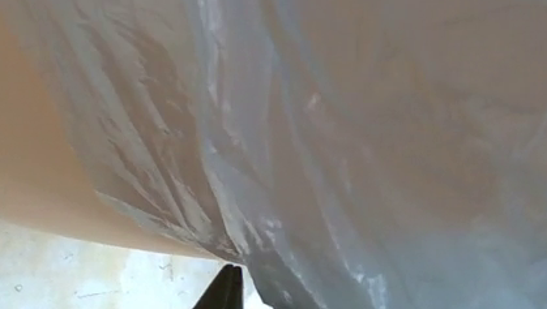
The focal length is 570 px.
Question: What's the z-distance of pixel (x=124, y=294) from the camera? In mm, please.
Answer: 271

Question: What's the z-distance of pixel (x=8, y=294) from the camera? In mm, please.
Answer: 216

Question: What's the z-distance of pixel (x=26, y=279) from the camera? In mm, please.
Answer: 224

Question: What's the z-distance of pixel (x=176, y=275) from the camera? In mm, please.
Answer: 305

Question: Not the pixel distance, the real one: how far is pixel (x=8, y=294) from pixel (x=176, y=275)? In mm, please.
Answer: 104

